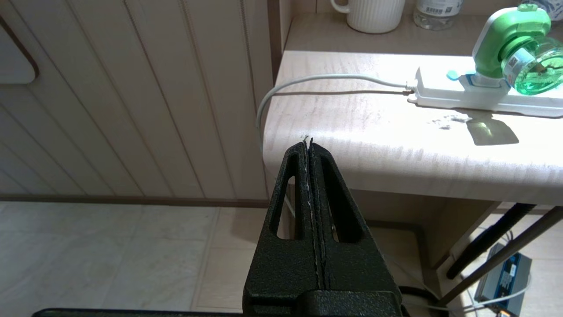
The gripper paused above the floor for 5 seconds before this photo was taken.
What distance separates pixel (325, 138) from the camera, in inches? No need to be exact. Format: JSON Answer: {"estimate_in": 14}
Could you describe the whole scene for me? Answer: A black gripper reaches in from the bottom of the view toward a pale wood-grain tabletop beside a panelled wall. On the table are a white power strip with a cord, a green plug-in device holding green liquid, a white mug and a clear container. Below, there is a light tiled floor with dark legs and some cables at the lower right.
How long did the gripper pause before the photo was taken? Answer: 5 seconds
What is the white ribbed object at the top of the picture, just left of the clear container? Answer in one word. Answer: Mug
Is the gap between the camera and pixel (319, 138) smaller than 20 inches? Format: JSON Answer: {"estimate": true}
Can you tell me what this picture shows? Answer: A black gripper points toward a light wooden surface that holds a white power strip, a green device with a bottle of liquid, and a few other items.
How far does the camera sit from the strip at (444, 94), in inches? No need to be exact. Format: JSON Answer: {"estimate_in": 13}
